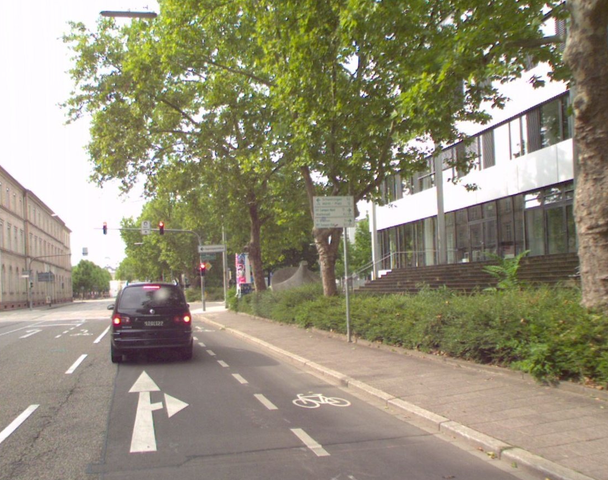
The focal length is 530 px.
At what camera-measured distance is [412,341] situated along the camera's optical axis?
10.5m

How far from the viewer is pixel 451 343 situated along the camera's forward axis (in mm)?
9223

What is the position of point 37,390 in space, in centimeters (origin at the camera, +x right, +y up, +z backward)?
(-420, -231, -778)

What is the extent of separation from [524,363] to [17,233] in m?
59.4

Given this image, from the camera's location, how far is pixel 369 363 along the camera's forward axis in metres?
9.83

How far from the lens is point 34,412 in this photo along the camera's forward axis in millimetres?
6352

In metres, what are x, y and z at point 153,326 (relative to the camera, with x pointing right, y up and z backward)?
(-3.10, -1.73, -10.50)

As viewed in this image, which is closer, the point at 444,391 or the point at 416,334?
the point at 444,391

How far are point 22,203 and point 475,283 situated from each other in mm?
54915

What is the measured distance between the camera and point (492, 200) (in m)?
29.6

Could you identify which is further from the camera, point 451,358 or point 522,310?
point 451,358

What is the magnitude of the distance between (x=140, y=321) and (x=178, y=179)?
2255 cm

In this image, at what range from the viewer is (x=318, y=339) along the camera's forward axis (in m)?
13.8

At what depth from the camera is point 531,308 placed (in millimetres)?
7894

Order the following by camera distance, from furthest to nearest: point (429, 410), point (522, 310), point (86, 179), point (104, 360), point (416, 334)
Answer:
point (86, 179)
point (104, 360)
point (416, 334)
point (522, 310)
point (429, 410)

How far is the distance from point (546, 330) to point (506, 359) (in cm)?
119

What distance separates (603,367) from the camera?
637 cm

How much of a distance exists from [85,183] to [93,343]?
41.9ft

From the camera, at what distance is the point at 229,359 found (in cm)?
1142

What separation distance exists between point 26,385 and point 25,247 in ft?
189

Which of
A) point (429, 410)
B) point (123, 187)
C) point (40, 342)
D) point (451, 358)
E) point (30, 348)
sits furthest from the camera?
point (123, 187)

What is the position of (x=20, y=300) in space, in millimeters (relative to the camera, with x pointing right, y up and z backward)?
(-31439, -6507, -55508)

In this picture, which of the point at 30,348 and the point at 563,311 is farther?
the point at 30,348
